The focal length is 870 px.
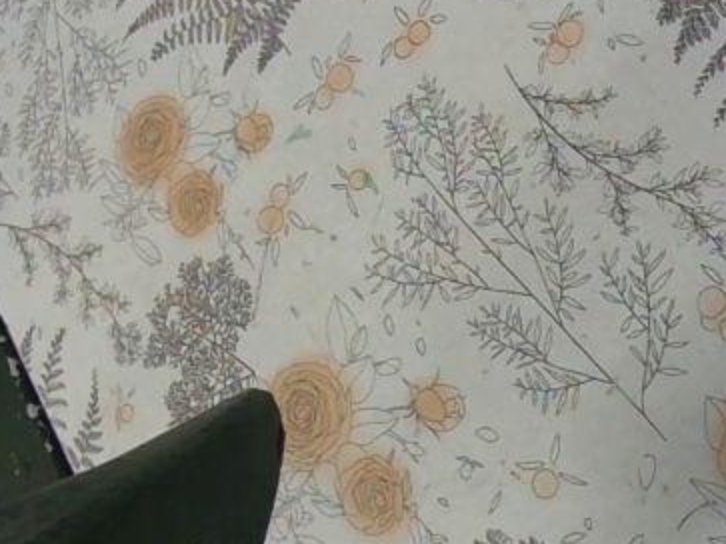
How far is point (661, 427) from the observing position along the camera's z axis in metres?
0.25

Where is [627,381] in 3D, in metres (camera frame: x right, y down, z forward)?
(0.081, 0.034, 0.256)

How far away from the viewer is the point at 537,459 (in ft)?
0.88

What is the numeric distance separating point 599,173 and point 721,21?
2.39 inches

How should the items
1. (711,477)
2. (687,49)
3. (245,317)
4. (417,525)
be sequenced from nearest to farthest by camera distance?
(711,477)
(687,49)
(417,525)
(245,317)

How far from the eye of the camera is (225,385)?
0.35 metres

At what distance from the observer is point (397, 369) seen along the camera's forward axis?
12.01 inches

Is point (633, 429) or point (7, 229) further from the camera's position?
point (7, 229)

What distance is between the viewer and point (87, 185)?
41.5 cm

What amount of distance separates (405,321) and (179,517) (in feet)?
0.65

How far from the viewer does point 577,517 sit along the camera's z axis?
0.846 ft

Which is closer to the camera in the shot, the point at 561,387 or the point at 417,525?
the point at 561,387

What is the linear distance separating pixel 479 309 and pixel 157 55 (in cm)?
20.1

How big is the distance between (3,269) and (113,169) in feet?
0.26

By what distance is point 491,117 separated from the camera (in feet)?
0.99

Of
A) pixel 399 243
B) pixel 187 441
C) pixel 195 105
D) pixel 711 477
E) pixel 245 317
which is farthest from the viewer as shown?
pixel 195 105

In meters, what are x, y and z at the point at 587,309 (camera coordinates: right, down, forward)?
(0.071, 0.012, 0.268)

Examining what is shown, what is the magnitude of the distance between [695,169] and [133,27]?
27.0 centimetres

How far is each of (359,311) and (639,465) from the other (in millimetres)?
117

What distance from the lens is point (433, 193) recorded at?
0.31 metres

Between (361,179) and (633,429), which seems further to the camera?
(361,179)

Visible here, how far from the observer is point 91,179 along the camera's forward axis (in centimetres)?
41.5

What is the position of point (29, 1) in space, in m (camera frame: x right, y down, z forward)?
(-0.160, -0.132, 0.465)
